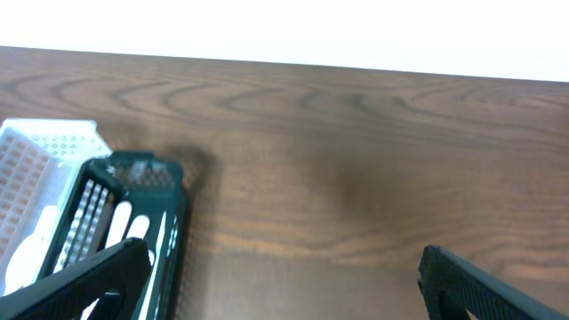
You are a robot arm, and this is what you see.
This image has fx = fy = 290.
[INFO] the spot at pixel (501,262)-the spot at pixel (273,28) closer to camera: the spot at pixel (501,262)
[INFO] depth at the spot at pixel (143,259): 9.6cm
[INFO] nearer the camera, the spot at pixel (265,248) or the spot at pixel (241,151): the spot at pixel (265,248)
[INFO] lens-to-spot at pixel (527,33) distance: 44.4cm
[INFO] the spot at pixel (330,179) range from camera: 43.9cm
[INFO] real distance the spot at pixel (143,259) to the spot at pixel (241,151): 36.9cm
[INFO] the spot at pixel (527,33) ↔ the spot at pixel (330,179) distance: 38.2cm
